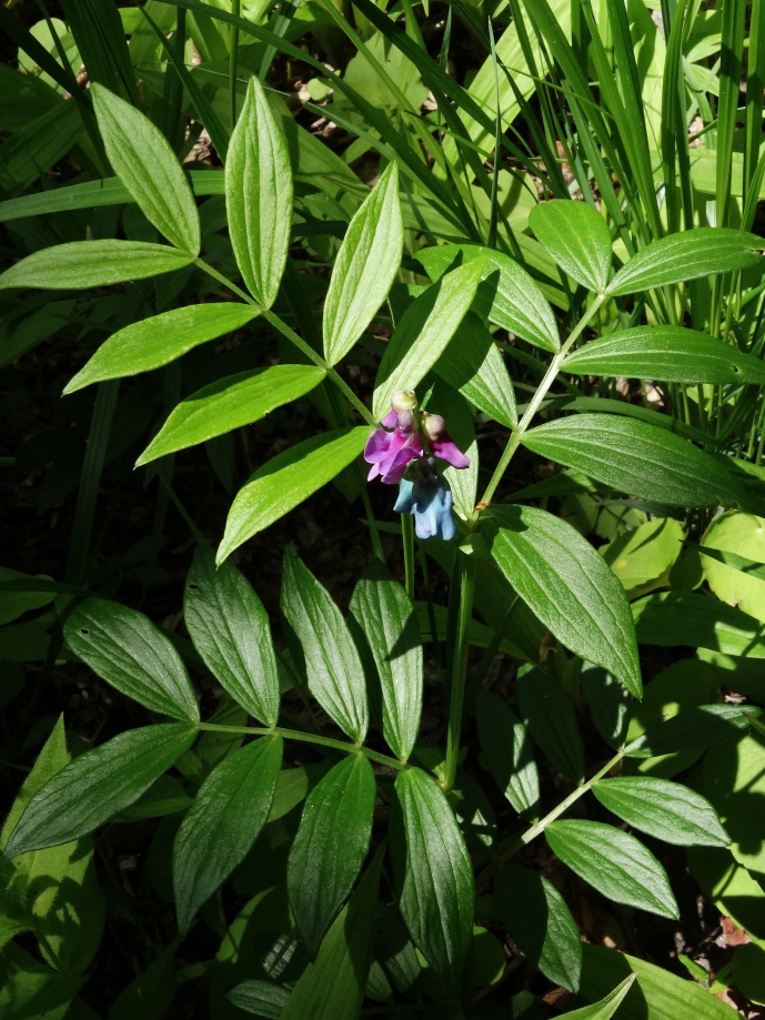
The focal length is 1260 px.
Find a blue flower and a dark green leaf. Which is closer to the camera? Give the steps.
Blue flower: at (428, 501), depth ≈ 27.1 cm
Dark green leaf: at (435, 877), depth ≈ 30.9 cm
Comparison: 27.1 < 30.9
Answer: blue flower
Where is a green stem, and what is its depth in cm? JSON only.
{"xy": [459, 664], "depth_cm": 32.0}
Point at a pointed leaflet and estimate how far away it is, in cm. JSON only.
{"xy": [259, 197], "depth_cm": 29.2}
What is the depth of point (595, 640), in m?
0.265
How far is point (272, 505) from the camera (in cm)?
26.3
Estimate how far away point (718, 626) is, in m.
0.406
